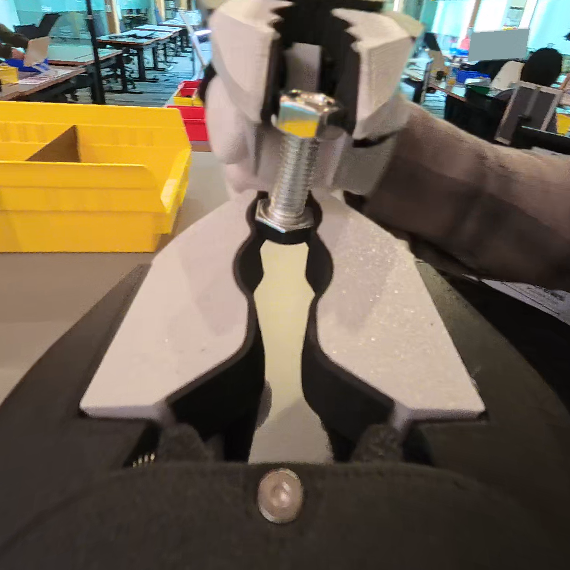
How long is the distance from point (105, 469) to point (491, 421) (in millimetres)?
59

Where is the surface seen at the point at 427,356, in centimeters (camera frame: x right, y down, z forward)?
(2.6, 1.2, 7.4)

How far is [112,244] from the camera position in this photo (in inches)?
15.29

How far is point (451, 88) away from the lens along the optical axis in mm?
3500

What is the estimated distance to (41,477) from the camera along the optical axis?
59 millimetres

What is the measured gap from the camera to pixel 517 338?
0.313m

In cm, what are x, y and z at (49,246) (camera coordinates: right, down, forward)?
(-23.4, -4.3, 38.3)

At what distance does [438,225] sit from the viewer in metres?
0.272

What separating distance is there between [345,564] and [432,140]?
247 millimetres

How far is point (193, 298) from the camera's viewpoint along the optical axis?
0.085 metres

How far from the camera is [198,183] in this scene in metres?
0.545

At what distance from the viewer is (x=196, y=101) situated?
6.657ft

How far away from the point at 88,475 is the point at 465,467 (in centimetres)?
5.4

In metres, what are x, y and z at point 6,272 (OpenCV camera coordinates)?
(-0.260, -0.016, 0.362)

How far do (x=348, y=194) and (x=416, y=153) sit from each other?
55mm

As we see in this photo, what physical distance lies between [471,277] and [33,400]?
378mm

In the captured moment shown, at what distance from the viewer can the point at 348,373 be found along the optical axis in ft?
0.233
